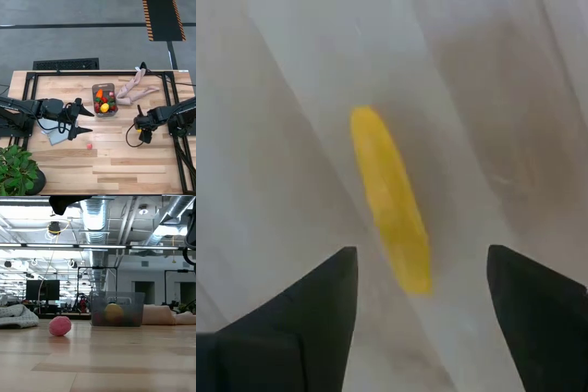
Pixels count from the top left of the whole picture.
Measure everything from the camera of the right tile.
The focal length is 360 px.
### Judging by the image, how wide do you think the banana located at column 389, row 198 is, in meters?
0.015 meters

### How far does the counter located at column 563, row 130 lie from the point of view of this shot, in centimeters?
11.4 centimeters

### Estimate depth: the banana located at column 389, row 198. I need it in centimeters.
11.2 centimeters

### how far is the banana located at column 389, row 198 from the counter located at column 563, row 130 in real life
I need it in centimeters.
6.1 centimeters

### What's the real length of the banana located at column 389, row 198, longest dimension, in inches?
2.6 inches

